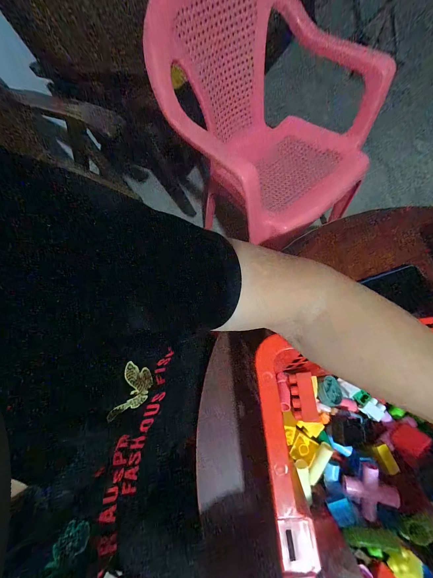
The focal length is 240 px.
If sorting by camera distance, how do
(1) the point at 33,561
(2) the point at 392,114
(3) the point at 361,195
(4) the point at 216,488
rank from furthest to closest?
(3) the point at 361,195
(2) the point at 392,114
(4) the point at 216,488
(1) the point at 33,561

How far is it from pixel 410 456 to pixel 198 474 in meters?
0.274

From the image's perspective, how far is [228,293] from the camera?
20.6cm

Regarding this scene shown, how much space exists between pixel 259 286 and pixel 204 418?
0.277 meters

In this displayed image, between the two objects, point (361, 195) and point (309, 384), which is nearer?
point (309, 384)

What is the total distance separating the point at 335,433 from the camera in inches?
12.65

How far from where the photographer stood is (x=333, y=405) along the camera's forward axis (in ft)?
1.071

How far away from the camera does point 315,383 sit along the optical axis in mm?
319

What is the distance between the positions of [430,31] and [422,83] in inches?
4.01

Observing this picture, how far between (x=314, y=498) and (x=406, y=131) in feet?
3.123

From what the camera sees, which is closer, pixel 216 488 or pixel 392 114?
pixel 216 488

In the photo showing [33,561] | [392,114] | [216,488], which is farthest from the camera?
[392,114]

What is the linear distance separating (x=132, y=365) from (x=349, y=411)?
0.315 meters

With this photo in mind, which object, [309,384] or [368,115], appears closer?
[309,384]

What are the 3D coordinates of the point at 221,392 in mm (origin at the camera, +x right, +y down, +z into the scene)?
(7, 161, 376)

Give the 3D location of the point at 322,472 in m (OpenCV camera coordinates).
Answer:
(0.135, 0.234, 0.310)

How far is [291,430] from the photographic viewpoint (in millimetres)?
306

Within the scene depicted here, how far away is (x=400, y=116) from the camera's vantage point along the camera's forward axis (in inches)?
27.49

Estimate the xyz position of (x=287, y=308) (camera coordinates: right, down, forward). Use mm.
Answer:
(57, 16, 195)

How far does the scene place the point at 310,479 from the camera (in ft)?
1.018

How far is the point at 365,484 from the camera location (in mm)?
288

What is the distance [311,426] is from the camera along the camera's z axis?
0.322m
